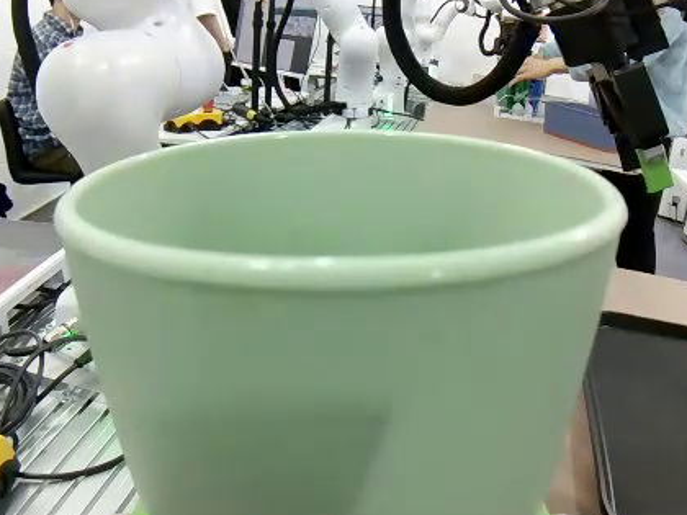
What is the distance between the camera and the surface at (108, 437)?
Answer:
Close to 57.9 cm.
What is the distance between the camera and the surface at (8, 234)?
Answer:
Close to 90.5 cm.
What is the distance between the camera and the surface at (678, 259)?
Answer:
Close to 327.1 cm.
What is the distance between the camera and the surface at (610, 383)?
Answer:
Close to 49.5 cm.
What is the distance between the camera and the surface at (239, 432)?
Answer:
Close to 6.3 cm.
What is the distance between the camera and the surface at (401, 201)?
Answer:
Close to 12.4 cm.
